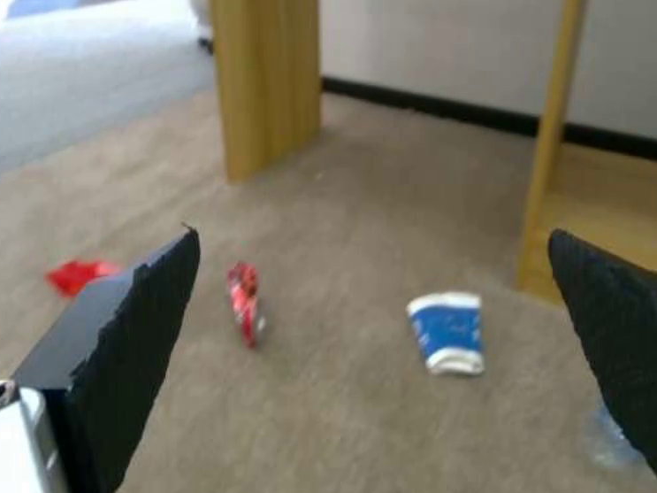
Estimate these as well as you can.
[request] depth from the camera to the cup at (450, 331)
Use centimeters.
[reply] 61.5
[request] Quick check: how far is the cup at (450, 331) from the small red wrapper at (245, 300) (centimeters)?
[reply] 31.2
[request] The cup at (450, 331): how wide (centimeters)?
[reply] 9.5
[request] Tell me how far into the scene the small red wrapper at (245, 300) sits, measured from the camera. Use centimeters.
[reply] 65.8
